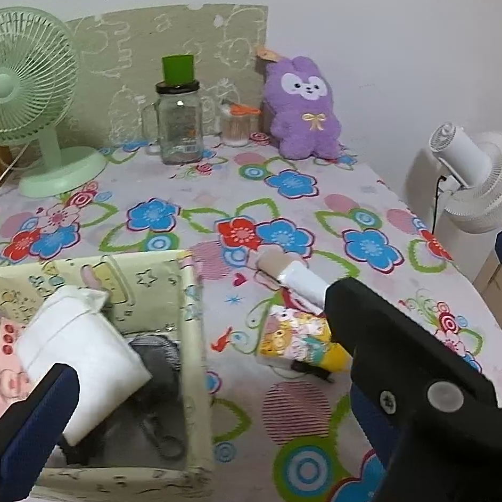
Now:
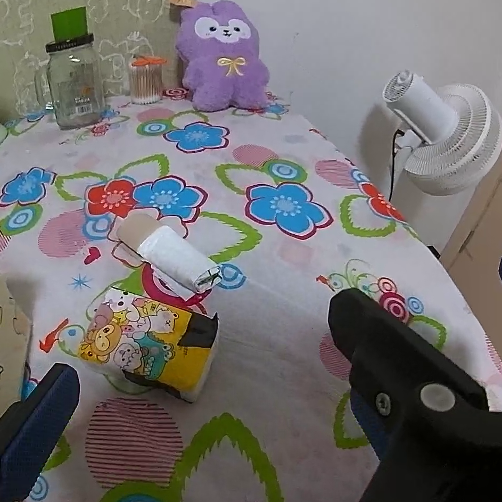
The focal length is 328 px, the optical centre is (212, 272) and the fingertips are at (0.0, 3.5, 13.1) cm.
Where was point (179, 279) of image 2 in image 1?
[312, 300]
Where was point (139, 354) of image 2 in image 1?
[305, 348]
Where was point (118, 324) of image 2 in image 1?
[287, 329]
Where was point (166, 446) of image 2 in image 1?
[321, 411]
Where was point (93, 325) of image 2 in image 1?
[267, 330]
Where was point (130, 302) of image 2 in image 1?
[291, 314]
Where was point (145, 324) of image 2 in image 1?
[304, 329]
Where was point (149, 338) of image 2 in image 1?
[311, 338]
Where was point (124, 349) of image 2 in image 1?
[295, 345]
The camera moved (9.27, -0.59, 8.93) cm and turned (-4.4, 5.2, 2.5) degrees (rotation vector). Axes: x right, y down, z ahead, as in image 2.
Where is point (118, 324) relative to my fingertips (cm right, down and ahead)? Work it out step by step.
Match in image 1: (287, 329)
Lens distortion: small
With the camera's turn undone = (287, 329) rotated by (4.4, -5.2, -2.5) degrees = (257, 300)
Disparity in x = 257 - 118 = 139 px
Pixels from centre = 257 - 212 = 45 px
Depth = (focal length · move right - pixels from centre · move ahead) / disparity = (328 · 9.27 - 45 · 8.93) / 139 = (3040.56 - 401.85) / 139 = 2638.71 / 139 = 19.0 cm
Right of the camera ≈ -5.6 cm
Down from the camera ≈ 3.1 cm
From the fingertips = (right, down, depth) - fingertips = (-5.6, 3.1, 19.0) - (0.0, 3.5, 13.1) = (-5.6, -0.4, 5.9) cm
Would the fingertips close on that exact spot? no
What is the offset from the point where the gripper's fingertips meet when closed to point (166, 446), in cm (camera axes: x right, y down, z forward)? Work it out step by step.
Match in image 1: (321, 411)
Lens distortion: too large to triangulate
Depth by eye ≈ 15.8 cm
Right of the camera ≈ -2.5 cm
Down from the camera ≈ 9.4 cm
From the fingertips = (right, down, depth) - fingertips = (-2.5, 9.4, 15.8) - (0.0, 3.5, 13.1) = (-2.5, 5.9, 2.7) cm
Would the fingertips close on that exact spot? no
